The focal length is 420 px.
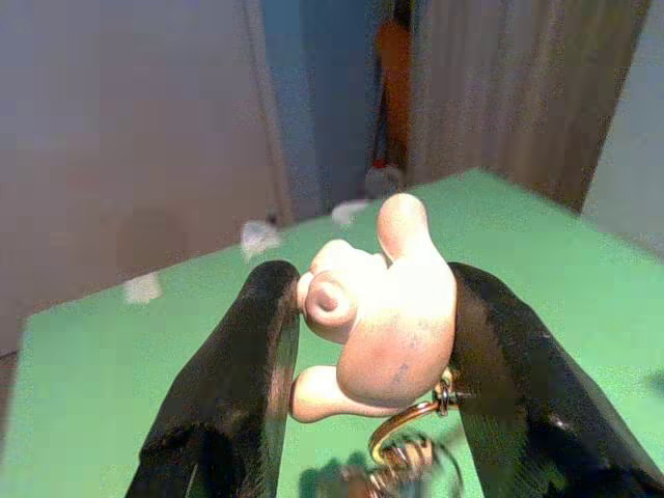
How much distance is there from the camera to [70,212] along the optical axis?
2.902ft

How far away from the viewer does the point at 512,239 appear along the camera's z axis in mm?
476

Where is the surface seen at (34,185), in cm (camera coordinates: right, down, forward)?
(-60.8, -13.1, 83.7)

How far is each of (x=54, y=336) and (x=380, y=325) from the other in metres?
0.436

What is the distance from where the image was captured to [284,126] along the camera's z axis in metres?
1.043

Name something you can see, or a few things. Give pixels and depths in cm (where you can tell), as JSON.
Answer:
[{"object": "keys", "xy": [411, 463]}, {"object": "pale pink charm", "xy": [385, 310], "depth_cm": 8.0}]

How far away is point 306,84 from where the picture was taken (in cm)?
102.7

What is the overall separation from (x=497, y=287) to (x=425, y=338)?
0.054ft

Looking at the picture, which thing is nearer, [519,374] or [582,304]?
[519,374]

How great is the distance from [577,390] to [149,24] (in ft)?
3.231

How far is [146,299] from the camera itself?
43.7 cm

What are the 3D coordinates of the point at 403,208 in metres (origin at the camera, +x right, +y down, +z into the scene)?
(0.013, -0.008, 0.084)

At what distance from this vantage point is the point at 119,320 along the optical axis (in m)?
0.415

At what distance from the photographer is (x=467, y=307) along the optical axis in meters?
0.079

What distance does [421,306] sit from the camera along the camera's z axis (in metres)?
0.079

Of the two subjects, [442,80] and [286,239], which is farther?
[442,80]

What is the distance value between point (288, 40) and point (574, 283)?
2.722ft

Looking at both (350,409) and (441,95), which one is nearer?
(350,409)
